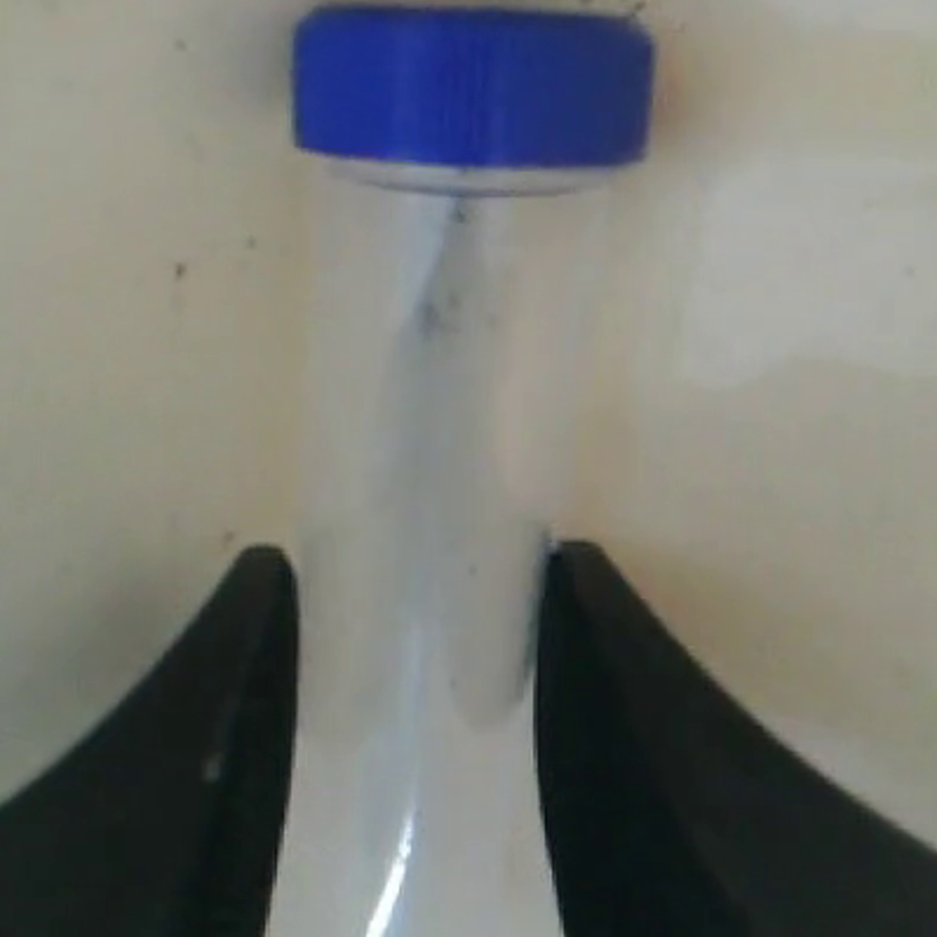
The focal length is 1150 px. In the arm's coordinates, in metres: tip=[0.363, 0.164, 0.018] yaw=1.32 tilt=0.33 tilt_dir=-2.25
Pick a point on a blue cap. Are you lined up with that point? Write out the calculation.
Blue cap: pixel (473, 85)
Where the gripper would land: (429, 611)
Gap right in the picture ≈ 0.007 m
Gap up in the picture ≈ 0.056 m
Picture right, in the arm's axes = (cos(yaw), sin(yaw)) = (cos(1.32), sin(1.32)) = (0.248, 0.969)
Picture up, in the arm's axes = (-sin(yaw), cos(yaw)) = (-0.969, 0.248)
Move = gap right · picture right + gap up · picture up = 0.007 · (0.248, 0.969) + 0.056 · (-0.969, 0.248) = (-0.053, 0.021) m
Goal = tip + move = (0.363, 0.164) + (-0.053, 0.021) = (0.310, 0.185) m
Length of the move = √((-0.053)² + 0.021²) = 0.057 m
Lined up (within 0.02 m)? 0.057 ≥ 0.02, so no
